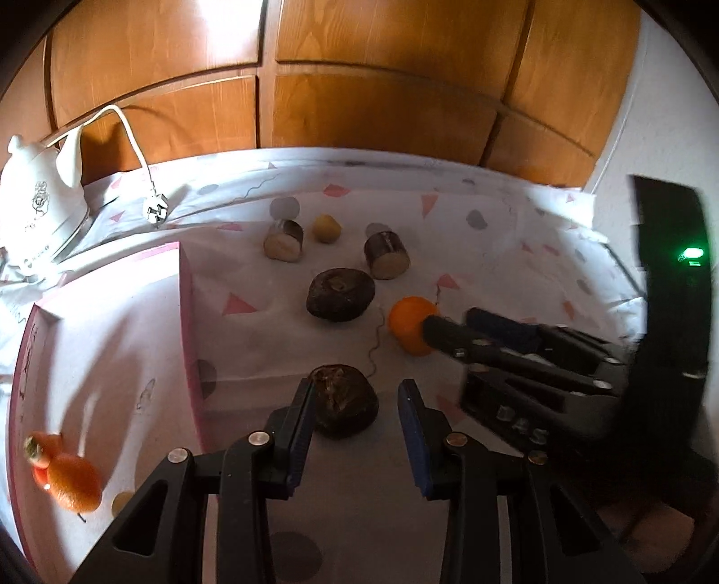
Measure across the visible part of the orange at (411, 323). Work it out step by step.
Physical size ≈ 3.7 cm
Edges: (407, 352), (416, 296)
Apparent size = sqrt((416 - 407)^2 + (352 - 296)^2) = 57 px
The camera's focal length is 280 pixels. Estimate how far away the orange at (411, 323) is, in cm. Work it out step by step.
Distance = focal length * physical size / apparent size = 280 * 3.7 / 57 = 18.2 cm
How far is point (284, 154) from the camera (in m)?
0.333
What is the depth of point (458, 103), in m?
0.328
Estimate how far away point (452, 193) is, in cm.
30.8
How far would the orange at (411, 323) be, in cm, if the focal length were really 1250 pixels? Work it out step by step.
Distance = focal length * physical size / apparent size = 1250 * 3.7 / 57 = 81.1 cm
